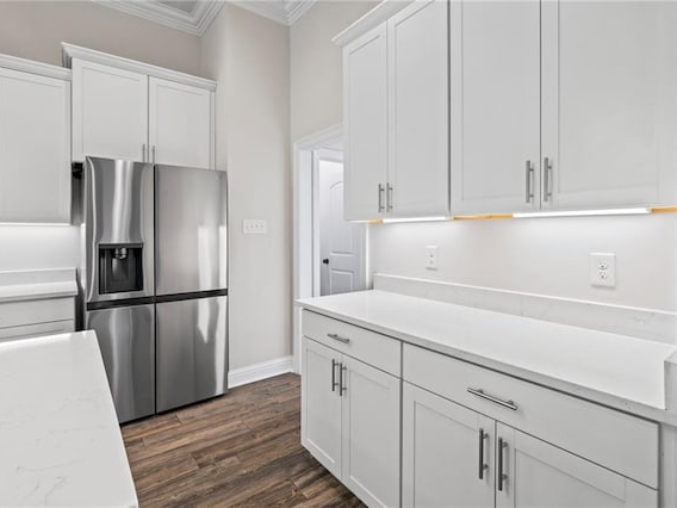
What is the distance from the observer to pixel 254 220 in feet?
10.8

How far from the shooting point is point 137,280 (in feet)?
8.60

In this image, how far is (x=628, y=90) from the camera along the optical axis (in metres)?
1.14

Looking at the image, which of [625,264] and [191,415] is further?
[191,415]

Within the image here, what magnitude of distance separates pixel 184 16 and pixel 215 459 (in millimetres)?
3593

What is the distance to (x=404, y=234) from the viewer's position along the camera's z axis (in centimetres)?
230

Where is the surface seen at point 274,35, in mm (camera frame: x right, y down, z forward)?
(-556, -1910, 3376)

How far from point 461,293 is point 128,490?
171 centimetres

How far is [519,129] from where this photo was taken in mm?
1415

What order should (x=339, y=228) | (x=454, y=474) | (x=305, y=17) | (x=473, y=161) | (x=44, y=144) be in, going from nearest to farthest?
(x=454, y=474) < (x=473, y=161) < (x=44, y=144) < (x=305, y=17) < (x=339, y=228)

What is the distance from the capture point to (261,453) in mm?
2195

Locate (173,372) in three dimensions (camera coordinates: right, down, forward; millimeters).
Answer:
(-1177, 846, 2764)

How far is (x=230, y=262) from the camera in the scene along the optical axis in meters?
3.16

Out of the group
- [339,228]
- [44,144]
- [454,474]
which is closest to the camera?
[454,474]

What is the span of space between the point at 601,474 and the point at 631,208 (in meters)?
0.74

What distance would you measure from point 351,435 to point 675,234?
4.77 feet

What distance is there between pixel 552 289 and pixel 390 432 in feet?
2.93

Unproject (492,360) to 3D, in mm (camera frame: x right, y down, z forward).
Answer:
(456, 314, 1139)

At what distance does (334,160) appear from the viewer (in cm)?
394

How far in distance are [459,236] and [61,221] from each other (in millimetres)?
2635

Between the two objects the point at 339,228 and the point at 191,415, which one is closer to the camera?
the point at 191,415

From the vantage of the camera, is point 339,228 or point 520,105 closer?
point 520,105

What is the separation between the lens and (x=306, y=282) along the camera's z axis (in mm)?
3442
